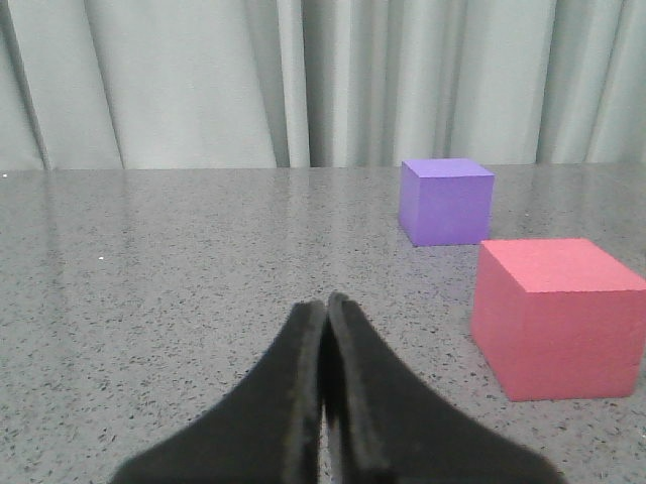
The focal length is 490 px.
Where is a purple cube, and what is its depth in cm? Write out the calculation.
Pixel: (445, 196)
Edges: (400, 202), (491, 202)
Size in the image = 491 - 400 = 91 px
True size ≈ 7.9 cm
Distance = focal length × true size / size in the image = 490 × 7.9 / 91 = 42.5 cm
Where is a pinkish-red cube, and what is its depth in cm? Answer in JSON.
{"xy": [559, 317], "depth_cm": 22.3}
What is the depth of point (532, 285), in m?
0.22
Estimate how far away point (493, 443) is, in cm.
6.4
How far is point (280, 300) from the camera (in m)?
0.33
